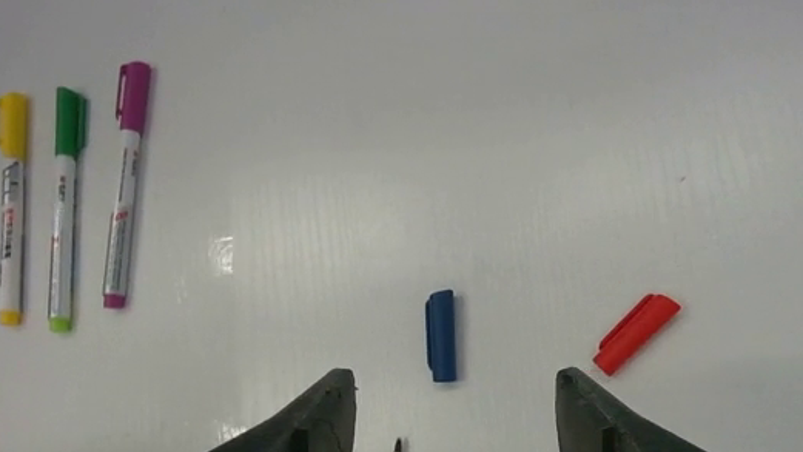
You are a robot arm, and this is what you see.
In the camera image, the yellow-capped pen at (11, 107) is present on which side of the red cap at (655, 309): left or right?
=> left
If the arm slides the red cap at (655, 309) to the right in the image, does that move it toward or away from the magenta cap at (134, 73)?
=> away from
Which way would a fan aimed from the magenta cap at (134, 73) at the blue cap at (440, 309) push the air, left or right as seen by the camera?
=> right
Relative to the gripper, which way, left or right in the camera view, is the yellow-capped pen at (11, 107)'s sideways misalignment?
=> left
